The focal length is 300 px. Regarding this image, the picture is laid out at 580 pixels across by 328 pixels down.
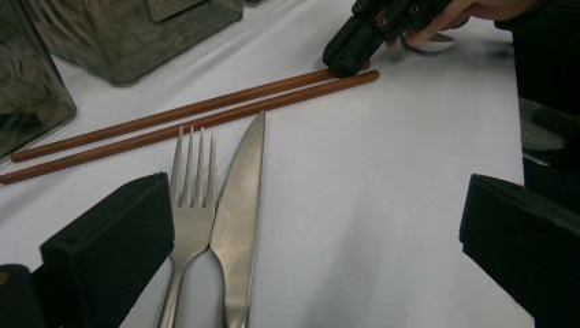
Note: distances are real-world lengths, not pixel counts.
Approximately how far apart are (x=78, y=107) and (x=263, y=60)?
5.34 inches

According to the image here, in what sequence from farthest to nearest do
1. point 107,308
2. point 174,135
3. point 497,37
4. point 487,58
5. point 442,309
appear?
point 497,37, point 487,58, point 174,135, point 442,309, point 107,308

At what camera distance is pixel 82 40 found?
0.608ft

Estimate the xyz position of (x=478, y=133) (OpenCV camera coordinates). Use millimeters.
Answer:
(142, -23, 223)

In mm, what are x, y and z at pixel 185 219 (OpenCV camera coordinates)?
(-51, 27, 144)

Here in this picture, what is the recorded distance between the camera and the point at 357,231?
0.510 ft

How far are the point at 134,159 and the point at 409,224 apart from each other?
0.514 ft

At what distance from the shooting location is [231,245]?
0.138 m

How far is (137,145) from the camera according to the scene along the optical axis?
0.559 ft

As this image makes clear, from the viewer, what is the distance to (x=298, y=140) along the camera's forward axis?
19.3 cm

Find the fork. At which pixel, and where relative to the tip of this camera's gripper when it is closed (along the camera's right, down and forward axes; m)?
(190, 198), offset (-0.061, 0.010, 0.039)

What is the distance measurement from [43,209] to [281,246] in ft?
0.376

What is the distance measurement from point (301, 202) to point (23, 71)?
152 millimetres

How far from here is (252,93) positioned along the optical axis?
21.1 centimetres

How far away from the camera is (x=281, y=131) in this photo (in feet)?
0.641

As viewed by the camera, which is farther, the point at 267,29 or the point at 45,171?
the point at 267,29

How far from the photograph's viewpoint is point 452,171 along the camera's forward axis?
193 mm

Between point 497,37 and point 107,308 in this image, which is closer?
point 107,308
